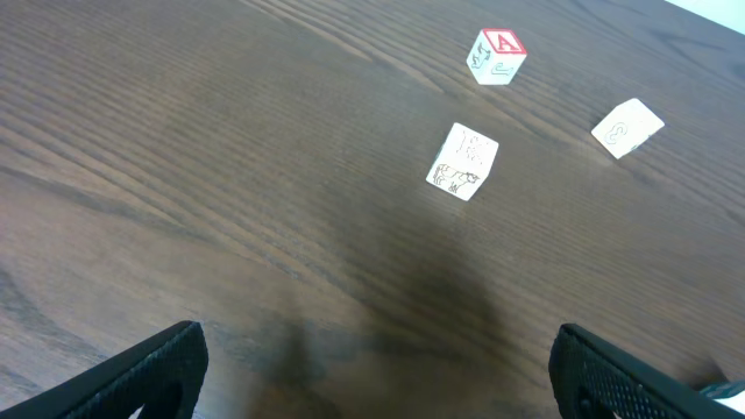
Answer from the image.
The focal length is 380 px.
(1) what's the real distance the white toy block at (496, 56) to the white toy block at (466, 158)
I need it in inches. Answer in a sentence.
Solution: The straight-line distance between the white toy block at (496, 56) and the white toy block at (466, 158) is 4 inches.
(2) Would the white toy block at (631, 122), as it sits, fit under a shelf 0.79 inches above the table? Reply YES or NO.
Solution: NO
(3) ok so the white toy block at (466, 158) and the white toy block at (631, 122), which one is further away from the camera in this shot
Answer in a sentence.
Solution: Of the white toy block at (466, 158) and the white toy block at (631, 122), the one farther from the camera is the white toy block at (631, 122).
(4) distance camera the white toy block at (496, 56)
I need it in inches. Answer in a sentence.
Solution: In this image, the depth of the white toy block at (496, 56) is roughly 11 inches.
